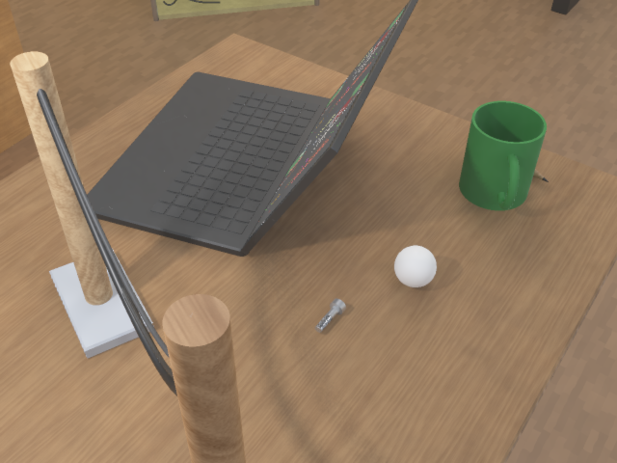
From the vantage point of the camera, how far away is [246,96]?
0.973 m

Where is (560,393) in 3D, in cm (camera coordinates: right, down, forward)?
(49.4, 31.6, 140.8)

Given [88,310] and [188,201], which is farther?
[188,201]

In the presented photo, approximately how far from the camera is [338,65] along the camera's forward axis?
227.8cm

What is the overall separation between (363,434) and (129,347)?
0.778ft

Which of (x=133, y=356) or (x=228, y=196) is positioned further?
(x=228, y=196)

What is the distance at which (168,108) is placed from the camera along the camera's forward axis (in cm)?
95.3

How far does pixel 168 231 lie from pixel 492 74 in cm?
169.9

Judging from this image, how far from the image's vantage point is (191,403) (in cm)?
34.2

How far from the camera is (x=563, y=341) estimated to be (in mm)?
695

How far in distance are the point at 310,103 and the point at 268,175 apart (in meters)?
0.158

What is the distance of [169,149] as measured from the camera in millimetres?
890

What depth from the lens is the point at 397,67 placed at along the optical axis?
2.272 meters

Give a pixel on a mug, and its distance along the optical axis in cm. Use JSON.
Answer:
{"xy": [499, 156], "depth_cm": 77.9}

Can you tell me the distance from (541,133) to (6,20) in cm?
149.0

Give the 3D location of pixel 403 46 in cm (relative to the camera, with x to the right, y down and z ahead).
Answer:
(31.2, -60.7, 236.3)

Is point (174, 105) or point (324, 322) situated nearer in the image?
point (324, 322)

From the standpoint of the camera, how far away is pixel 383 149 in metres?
0.911

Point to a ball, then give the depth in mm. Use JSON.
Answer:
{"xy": [415, 266], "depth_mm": 715}
